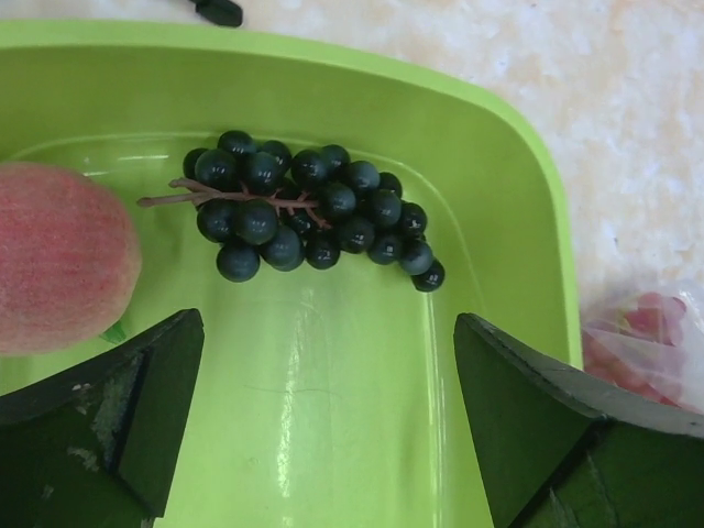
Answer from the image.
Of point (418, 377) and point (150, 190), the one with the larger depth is point (418, 377).
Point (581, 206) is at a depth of 35 centimeters.
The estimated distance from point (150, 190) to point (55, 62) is 8 centimeters.
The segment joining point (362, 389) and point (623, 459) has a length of 21 centimeters.
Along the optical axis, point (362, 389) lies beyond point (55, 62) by 12 centimeters.
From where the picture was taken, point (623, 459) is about 7 centimeters away.
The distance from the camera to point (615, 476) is 7 centimeters.
